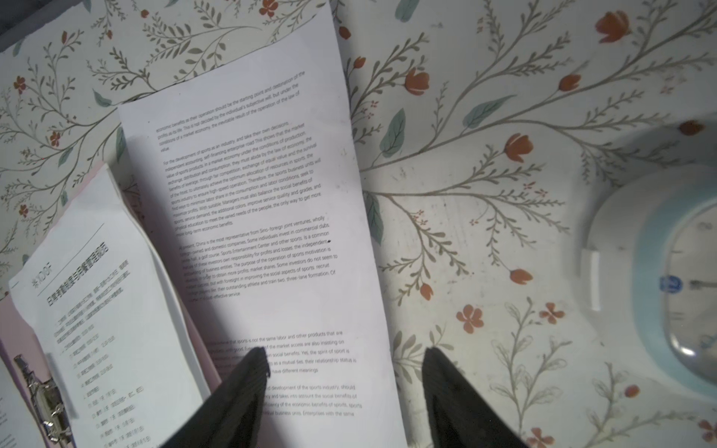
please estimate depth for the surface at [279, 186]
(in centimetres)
Around 19.6 centimetres.
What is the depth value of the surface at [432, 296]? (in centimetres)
Around 17.0 centimetres.
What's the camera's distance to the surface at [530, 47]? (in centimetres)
I'd say 15.0 centimetres.
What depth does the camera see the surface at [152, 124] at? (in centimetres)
22.4 centimetres or so.
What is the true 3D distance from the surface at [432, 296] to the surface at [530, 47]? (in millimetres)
I get 156 millimetres.
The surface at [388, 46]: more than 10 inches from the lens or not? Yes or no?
no
